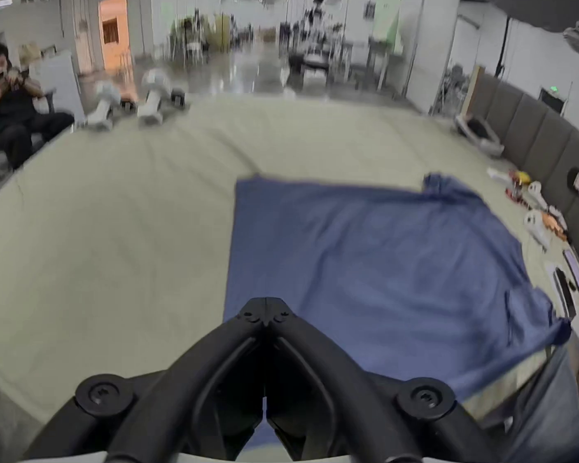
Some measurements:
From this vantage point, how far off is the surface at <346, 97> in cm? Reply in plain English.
Somewhere near 269.5 cm.

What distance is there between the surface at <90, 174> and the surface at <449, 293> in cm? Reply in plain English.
Looks like 78.8 cm.

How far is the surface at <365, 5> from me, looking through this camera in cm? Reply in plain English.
The depth is 347.2 cm.

